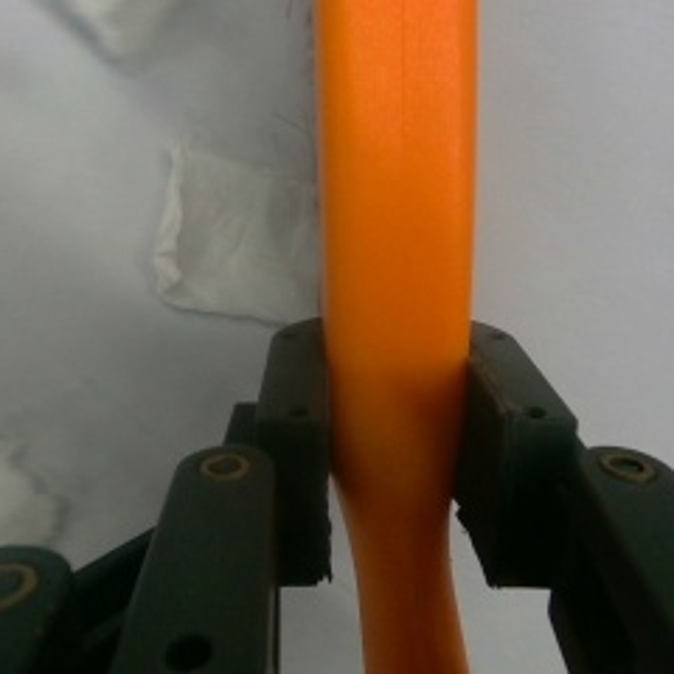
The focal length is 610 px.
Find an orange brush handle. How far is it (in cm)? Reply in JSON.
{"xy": [394, 43], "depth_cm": 8.0}
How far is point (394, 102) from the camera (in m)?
0.081
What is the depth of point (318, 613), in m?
0.161
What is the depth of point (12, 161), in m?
0.146
